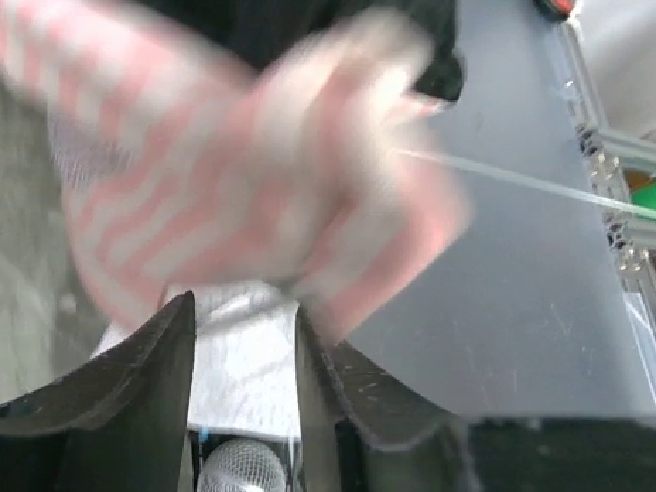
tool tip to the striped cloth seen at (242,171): 0.060 m
